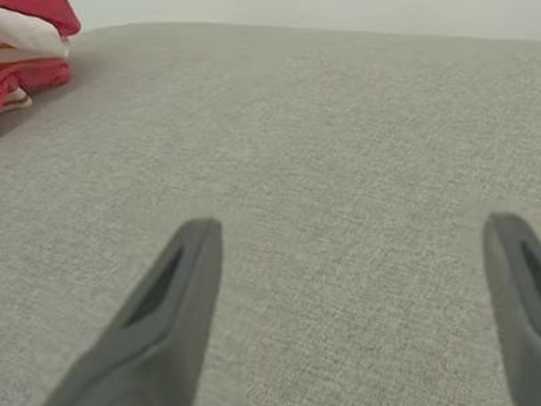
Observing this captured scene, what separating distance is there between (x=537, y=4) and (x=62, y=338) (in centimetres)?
48.0

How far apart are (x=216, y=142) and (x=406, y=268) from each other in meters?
0.151

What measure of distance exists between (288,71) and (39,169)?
0.506 ft

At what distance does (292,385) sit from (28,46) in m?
0.325

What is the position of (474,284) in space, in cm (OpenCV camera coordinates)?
(7.0, 2.8, 21.5)

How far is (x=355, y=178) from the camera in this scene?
0.285 meters

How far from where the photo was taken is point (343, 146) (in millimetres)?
311

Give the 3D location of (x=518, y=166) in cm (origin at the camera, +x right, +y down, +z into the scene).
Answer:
(10.4, -1.5, 26.3)

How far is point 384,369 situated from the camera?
0.199 m

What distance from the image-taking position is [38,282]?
0.956 ft

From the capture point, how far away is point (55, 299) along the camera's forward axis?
0.908 ft

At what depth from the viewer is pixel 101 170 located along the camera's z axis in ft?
1.168

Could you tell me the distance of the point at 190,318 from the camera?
9.5 centimetres

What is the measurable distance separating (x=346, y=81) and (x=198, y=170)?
0.111 m

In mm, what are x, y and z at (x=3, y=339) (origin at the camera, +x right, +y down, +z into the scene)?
(-101, 53, 269)

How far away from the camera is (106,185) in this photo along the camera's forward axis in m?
0.339

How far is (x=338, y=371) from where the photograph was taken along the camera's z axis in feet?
0.669
